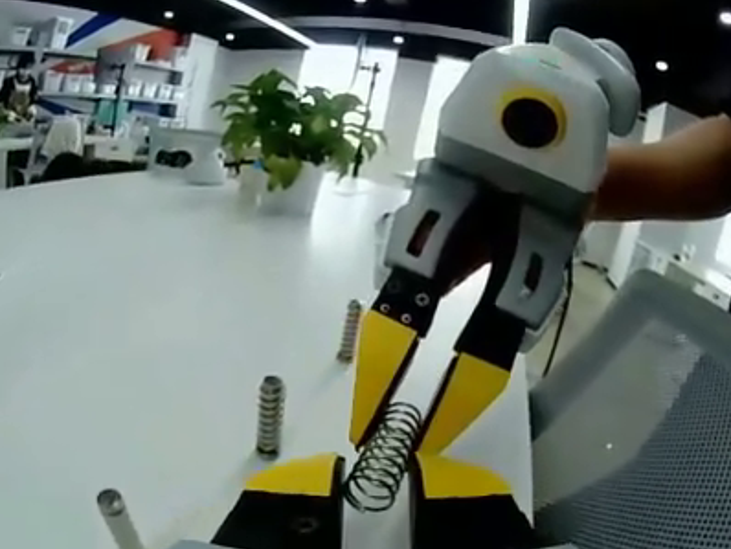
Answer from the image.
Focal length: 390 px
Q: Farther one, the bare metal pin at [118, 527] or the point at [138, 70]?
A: The point at [138, 70]
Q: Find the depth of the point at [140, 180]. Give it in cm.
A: 101.9 cm
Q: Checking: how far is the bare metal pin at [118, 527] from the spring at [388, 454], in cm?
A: 11.6 cm
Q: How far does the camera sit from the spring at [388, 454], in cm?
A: 12.3 cm
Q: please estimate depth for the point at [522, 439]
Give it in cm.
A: 27.4 cm
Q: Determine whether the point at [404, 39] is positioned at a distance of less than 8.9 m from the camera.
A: Yes
